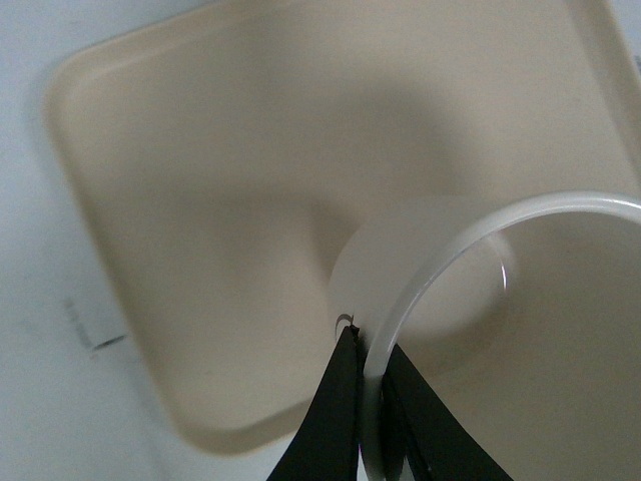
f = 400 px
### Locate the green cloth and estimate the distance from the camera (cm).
I can't see the green cloth here.

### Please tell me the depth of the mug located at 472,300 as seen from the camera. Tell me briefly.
Close to 17.5 centimetres.

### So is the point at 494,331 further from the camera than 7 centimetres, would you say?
yep

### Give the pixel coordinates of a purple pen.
I can't answer that: there isn't a purple pen in the photo.

